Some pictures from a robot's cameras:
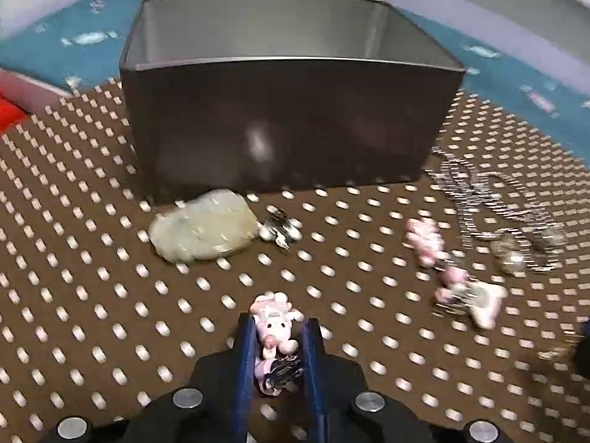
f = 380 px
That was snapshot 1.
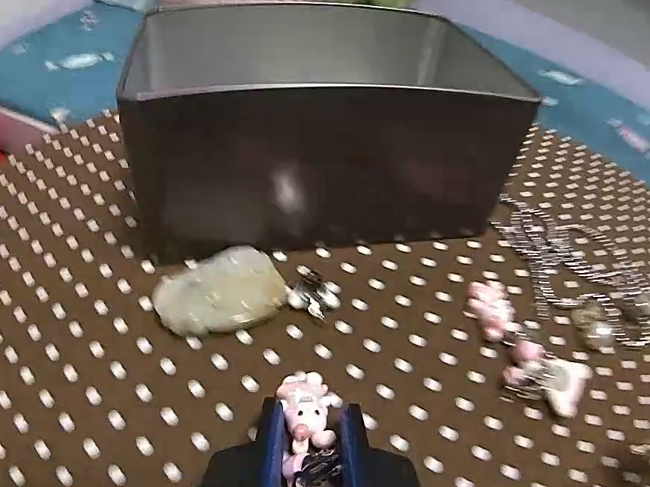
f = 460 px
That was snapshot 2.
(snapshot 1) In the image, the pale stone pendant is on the left.
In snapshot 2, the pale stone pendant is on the left.
